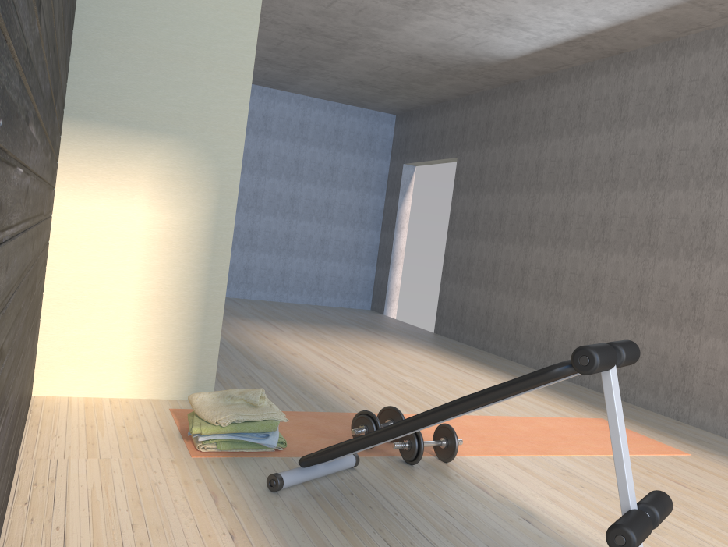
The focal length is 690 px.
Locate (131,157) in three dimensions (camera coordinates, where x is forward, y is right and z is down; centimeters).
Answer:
(346, -116, -58)

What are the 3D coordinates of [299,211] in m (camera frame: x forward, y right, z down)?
(9.28, -0.86, -0.83)

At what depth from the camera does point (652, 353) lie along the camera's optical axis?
16.6 ft

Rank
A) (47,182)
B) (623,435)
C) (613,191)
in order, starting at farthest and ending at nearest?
(613,191), (47,182), (623,435)

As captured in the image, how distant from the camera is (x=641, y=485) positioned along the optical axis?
3200 millimetres

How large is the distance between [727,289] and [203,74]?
3556mm

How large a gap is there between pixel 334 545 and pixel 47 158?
1.50m

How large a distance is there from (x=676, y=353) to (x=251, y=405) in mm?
3235

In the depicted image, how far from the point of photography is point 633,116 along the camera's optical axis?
5.48m

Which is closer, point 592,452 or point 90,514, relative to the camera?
point 90,514

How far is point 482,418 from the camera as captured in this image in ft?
13.5

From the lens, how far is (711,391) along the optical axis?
458 centimetres

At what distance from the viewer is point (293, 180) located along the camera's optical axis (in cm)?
921

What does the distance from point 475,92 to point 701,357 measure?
4.12 metres

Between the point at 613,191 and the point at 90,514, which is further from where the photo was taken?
the point at 613,191

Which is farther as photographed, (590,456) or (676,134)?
(676,134)

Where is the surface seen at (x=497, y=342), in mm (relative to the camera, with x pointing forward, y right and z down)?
(6886, 1333, 684)

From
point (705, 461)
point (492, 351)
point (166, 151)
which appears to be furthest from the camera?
point (492, 351)

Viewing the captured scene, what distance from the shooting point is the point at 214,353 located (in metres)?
3.71

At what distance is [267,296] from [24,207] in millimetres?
7853

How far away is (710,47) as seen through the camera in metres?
4.86

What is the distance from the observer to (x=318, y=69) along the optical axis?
7.60 metres

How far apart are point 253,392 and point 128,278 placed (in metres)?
0.95
